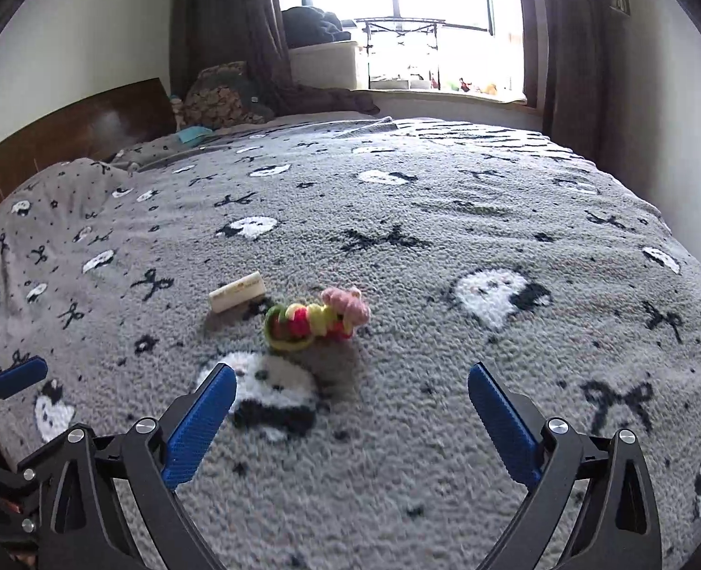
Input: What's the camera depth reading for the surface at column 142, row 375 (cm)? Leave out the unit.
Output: 18.5
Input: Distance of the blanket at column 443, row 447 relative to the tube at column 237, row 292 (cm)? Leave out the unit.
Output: 19.8
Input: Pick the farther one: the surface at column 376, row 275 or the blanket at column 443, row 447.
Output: surface at column 376, row 275
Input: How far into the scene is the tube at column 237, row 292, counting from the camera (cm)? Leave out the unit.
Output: 23.7
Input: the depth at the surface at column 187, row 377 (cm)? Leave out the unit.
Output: 18.6
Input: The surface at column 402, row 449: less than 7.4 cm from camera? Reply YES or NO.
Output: NO.
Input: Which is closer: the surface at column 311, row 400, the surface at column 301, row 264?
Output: surface at column 311, row 400
